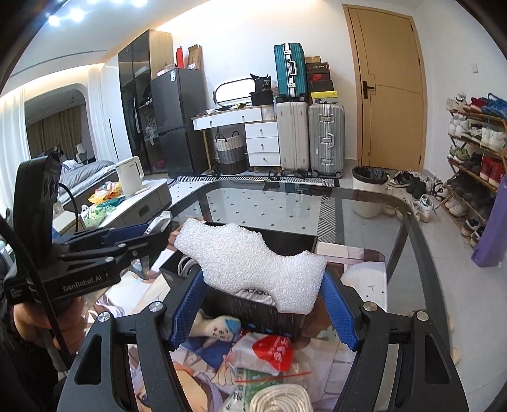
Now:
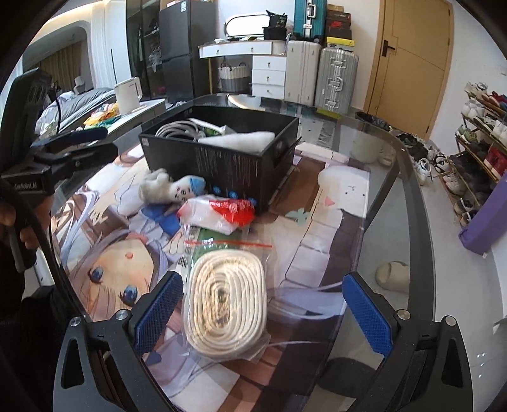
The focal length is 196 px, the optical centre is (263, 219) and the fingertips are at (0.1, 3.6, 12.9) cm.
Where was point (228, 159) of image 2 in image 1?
[264, 310]
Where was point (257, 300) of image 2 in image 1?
out of view
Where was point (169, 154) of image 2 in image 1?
[199, 295]
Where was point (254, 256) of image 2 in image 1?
[298, 385]
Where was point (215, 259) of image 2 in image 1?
[267, 396]
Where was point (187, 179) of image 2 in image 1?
[222, 319]
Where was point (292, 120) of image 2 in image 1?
[311, 243]
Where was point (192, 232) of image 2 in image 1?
[240, 372]
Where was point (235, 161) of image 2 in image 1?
[271, 313]
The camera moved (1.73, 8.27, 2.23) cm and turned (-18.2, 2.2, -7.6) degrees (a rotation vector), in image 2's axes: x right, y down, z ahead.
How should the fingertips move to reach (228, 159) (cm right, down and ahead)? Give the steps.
Match in image 1: (264, 310)
Lens distortion: too large to triangulate
Depth by eye ~ 16.9 cm
Right of the camera ~ -3.1 cm
Down from the camera ~ -5.4 cm
From the fingertips = (right, down, depth) - fingertips = (-3.1, -5.4, 16.9) - (0.1, 3.6, 12.9) = (-3.2, -9.0, 4.0) cm
Between the fingers? no
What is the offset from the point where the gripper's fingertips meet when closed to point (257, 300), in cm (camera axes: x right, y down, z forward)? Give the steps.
Match in image 1: out of view, so can't triangulate
Depth by eye ~ 12.9 cm
Right of the camera ~ -0.4 cm
Down from the camera ~ 5.7 cm
From the fingertips = (right, down, depth) - fingertips = (-0.4, 5.7, 12.9) - (0.1, 3.6, 12.9) = (-0.5, 2.1, 0.0) cm
Between the fingers? no
